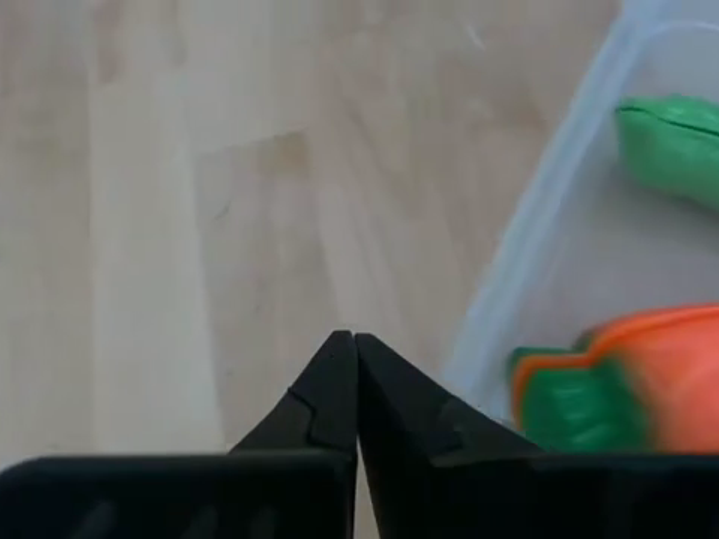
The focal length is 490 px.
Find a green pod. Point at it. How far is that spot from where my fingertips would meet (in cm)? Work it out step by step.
Where the fingertips would meet: pixel (358, 358), depth ≈ 11.0 cm
Green pod: pixel (704, 151), depth ≈ 14.2 cm
Forward = object depth − fingertip depth = 14.2 − 11.0 = 3.2 cm
Right of the fingertips ≈ 10.6 cm
Down from the fingertips ≈ -5.5 cm
Straight-line distance = √(forward² + right² + down²) = √(3.2² + 10.6² + (-5.5)²) = 12.4 cm
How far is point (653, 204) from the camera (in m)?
0.167
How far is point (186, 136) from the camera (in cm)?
20.4
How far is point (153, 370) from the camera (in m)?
0.175
